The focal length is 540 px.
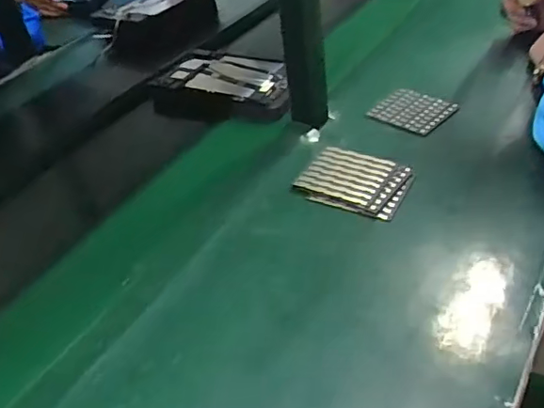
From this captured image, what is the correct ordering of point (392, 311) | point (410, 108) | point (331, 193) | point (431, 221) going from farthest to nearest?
1. point (410, 108)
2. point (331, 193)
3. point (431, 221)
4. point (392, 311)

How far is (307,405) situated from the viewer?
1.505ft

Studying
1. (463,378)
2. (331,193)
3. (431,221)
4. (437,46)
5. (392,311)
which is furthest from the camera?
(437,46)

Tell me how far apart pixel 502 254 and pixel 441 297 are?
0.287ft

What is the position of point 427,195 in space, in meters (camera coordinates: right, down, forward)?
(0.182, -0.010, 0.635)

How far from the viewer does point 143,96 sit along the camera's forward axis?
90.5 cm

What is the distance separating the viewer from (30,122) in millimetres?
975

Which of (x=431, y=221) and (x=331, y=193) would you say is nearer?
(x=431, y=221)

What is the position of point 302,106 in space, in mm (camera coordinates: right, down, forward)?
(43, -138, 768)

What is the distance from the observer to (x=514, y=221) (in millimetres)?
577

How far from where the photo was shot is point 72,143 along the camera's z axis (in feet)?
2.849

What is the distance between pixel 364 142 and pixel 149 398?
0.431 meters

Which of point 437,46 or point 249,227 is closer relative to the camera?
point 249,227

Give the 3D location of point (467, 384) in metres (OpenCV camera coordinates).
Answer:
(0.161, 0.150, 0.448)

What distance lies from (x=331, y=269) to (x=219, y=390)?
17.0 centimetres

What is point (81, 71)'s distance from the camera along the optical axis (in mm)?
1059

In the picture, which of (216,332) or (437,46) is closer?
(216,332)

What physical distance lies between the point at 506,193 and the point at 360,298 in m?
0.218

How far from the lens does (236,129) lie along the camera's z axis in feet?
2.590

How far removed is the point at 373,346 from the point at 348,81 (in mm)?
519

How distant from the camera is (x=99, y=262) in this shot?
623 millimetres

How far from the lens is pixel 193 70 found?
3.072 ft

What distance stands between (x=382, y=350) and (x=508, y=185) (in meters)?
0.263
